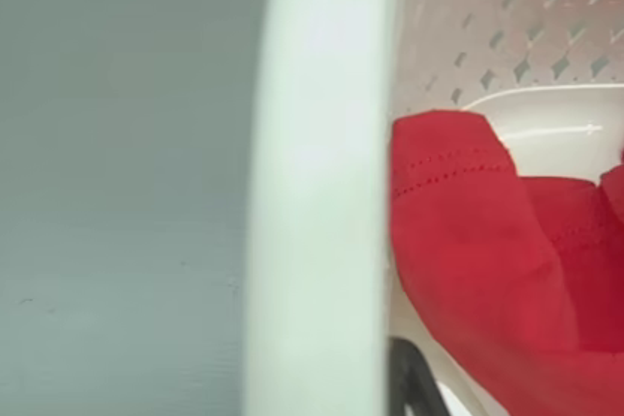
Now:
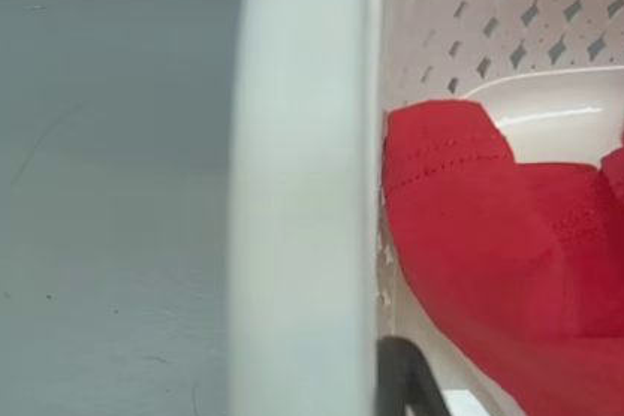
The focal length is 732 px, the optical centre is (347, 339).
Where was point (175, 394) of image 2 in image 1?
out of view
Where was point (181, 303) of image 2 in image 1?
out of view
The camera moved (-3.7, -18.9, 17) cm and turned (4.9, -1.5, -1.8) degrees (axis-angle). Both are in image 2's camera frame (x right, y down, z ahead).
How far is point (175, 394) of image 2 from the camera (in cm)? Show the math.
In image 1: out of view, so can't triangulate
Depth by eye ≈ 22.8 cm
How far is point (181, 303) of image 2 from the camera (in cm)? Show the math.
In image 1: out of view, so can't triangulate
Depth by eye ≈ 23.3 cm
